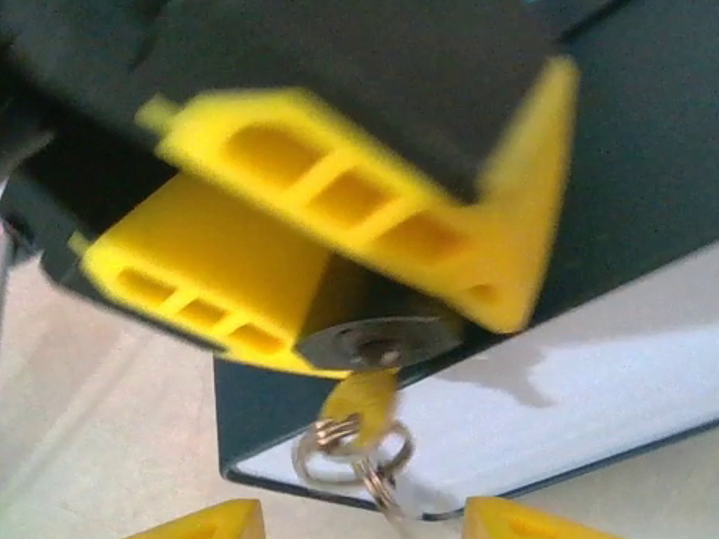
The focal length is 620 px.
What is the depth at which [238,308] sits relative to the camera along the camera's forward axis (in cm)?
10.8

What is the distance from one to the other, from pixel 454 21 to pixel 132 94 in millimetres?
38

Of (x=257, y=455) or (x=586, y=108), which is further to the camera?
(x=257, y=455)

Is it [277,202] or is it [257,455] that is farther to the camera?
[257,455]

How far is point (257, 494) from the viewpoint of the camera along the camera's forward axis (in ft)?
0.918

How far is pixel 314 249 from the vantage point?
0.397 feet

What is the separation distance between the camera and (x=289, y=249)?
118 mm

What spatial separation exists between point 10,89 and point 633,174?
0.332ft

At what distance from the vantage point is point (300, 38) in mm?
58

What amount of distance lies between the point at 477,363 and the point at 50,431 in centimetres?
31.5

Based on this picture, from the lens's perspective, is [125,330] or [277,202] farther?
[125,330]

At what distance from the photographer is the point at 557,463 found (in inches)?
7.55

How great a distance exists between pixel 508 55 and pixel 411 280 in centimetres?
3.2

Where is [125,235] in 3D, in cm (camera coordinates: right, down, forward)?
(-3.8, -0.6, 10.0)

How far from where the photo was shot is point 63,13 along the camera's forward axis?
0.058 meters

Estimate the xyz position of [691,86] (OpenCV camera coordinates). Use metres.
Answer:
(0.059, -0.033, 0.111)

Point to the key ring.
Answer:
(354,458)

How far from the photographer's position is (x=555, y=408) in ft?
0.499
